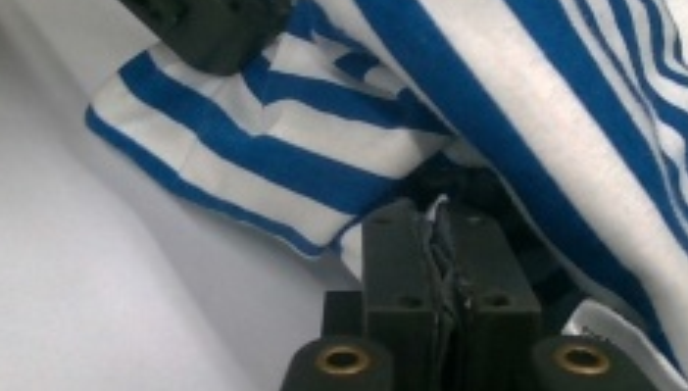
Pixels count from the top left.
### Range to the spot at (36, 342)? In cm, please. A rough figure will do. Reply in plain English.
Looks like 14 centimeters.

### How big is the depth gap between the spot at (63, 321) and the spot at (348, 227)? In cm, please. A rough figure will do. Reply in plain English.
3 centimeters.

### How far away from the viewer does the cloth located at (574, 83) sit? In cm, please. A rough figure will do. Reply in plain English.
Looks like 9 centimeters.

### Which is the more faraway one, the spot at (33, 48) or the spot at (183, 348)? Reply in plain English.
Farther: the spot at (33, 48)

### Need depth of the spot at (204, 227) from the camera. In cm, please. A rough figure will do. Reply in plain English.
About 17 centimeters from the camera.

